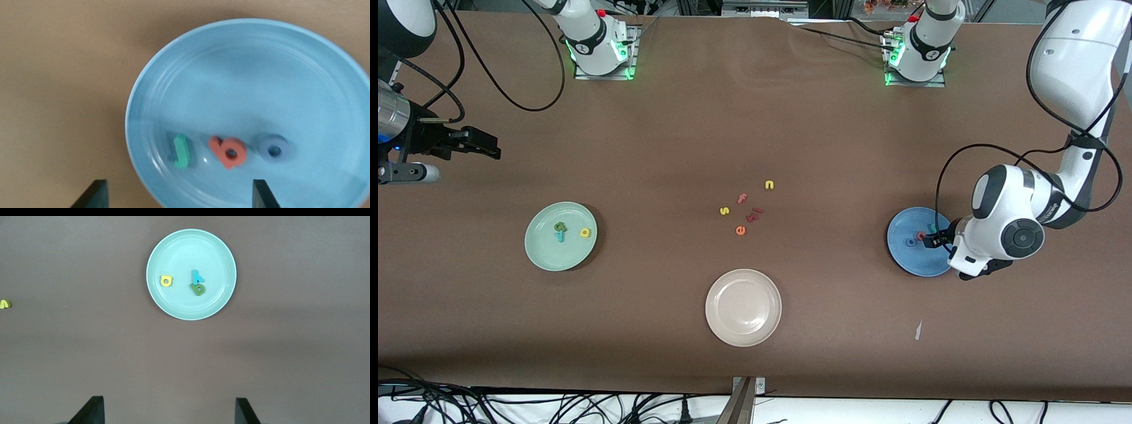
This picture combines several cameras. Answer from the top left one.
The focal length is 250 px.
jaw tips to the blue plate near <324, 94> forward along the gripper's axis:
0.028 m.
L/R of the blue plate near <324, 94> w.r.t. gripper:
Right.
